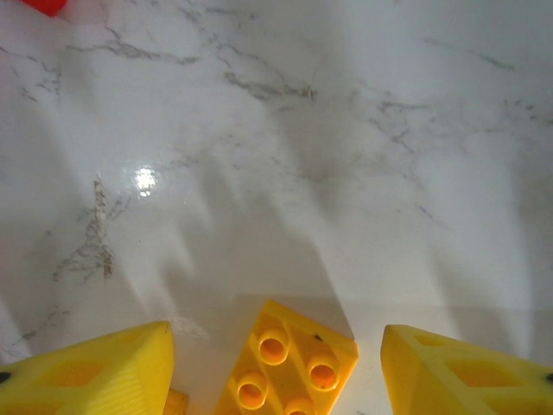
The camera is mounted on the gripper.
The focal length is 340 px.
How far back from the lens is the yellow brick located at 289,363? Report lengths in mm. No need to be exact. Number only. 101
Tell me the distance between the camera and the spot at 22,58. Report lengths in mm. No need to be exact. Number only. 117
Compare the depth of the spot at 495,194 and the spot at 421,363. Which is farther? spot at 495,194
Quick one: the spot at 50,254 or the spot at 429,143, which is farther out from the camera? spot at 50,254
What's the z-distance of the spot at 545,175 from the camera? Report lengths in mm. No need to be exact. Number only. 93
